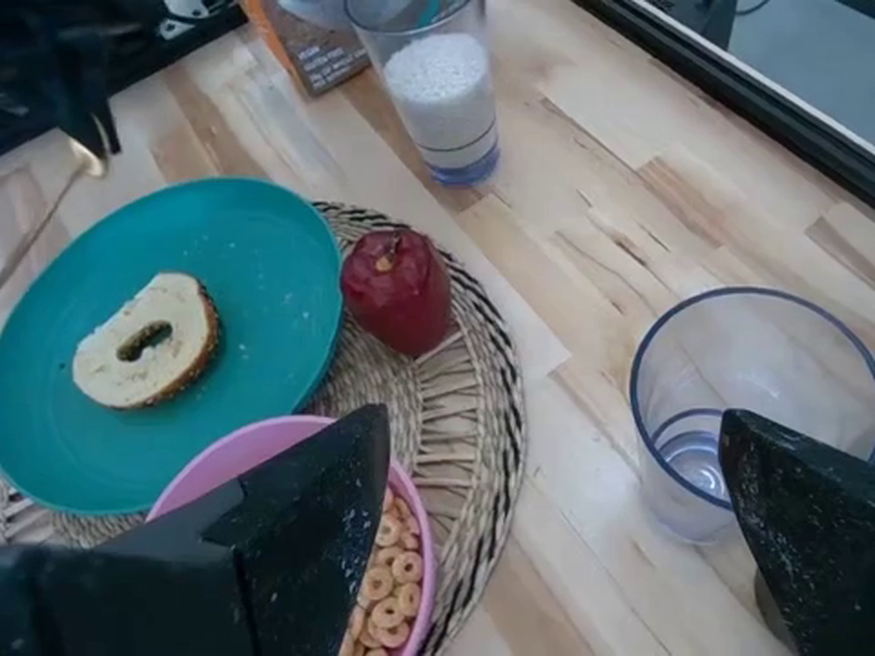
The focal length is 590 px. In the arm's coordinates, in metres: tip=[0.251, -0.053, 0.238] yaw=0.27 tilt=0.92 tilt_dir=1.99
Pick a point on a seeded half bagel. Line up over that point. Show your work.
Seeded half bagel: at (144, 354)
Going straight down, the gripper lands at: (610, 597)
Gap right in the picture ≈ -0.294 m
Gap up in the picture ≈ 0.149 m
Picture right, in the arm's axes = (cos(yaw), sin(yaw)) = (cos(0.27), sin(0.27)) = (0.964, 0.267)
Picture up, in the arm's axes = (-sin(yaw), cos(yaw)) = (-0.267, 0.964)
Move = gap right × picture right + gap up × picture up = -0.294 × (0.964, 0.267) + 0.149 × (-0.267, 0.964) = (-0.323, 0.065) m
Target = tip + move = (0.251, -0.053) + (-0.323, 0.065) = (-0.072, 0.012) m
Distance to move = √((-0.323)² + 0.065²) = 0.329 m
Already lined up (within 0.02 m)? 0.329 ≥ 0.02, so no
